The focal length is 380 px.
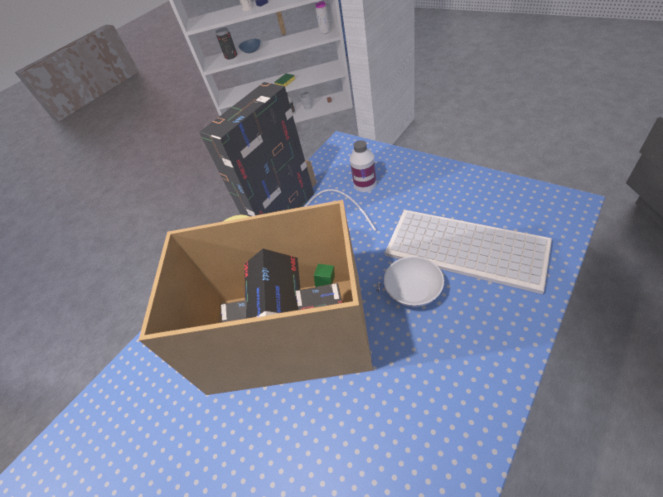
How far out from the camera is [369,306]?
0.74 meters

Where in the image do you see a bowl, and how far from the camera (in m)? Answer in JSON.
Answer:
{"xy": [413, 281], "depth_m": 0.755}

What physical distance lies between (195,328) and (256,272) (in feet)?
0.44

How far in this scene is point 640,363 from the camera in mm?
1243

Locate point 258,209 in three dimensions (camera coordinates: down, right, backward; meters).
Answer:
(-0.083, -0.156, -0.820)

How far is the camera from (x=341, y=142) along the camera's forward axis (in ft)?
3.59

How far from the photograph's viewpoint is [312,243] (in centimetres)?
68.6

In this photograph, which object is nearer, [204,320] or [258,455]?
[258,455]

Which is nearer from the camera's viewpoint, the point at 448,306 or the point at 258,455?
the point at 258,455

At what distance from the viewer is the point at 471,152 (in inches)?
79.84

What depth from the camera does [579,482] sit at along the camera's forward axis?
107.5 centimetres

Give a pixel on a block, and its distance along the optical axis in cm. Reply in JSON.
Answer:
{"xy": [324, 275], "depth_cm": 62.8}

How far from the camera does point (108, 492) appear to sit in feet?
1.99

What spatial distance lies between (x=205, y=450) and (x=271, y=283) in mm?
298

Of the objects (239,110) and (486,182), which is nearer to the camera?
(239,110)

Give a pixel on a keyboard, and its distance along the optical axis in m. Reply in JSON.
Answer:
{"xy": [473, 249], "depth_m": 0.763}

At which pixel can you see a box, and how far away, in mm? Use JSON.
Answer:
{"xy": [260, 152], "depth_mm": 763}

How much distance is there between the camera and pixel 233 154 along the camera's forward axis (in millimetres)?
707

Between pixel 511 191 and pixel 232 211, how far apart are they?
1.51 m

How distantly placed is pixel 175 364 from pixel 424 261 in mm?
475

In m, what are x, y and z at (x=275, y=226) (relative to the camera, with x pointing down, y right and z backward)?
(-0.037, -0.094, -0.646)
